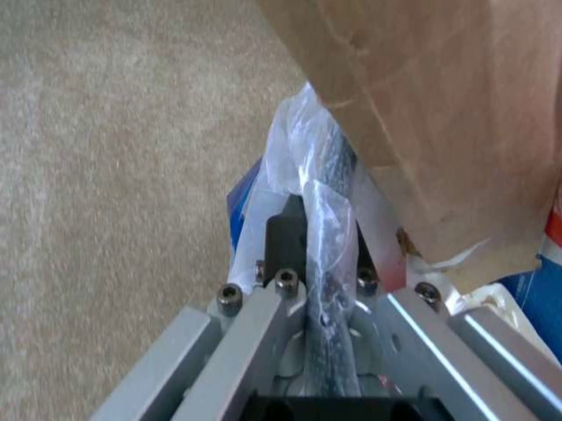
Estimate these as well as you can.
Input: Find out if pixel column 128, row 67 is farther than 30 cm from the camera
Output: yes
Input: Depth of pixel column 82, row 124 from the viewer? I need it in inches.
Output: Depth: 17.0 in.
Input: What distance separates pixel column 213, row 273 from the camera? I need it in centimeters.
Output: Looks like 43.4 cm.
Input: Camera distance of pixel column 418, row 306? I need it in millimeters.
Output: It's about 83 mm away.
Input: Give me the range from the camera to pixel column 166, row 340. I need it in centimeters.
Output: It's roughly 7.6 cm from the lens.
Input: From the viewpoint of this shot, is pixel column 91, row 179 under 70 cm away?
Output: yes
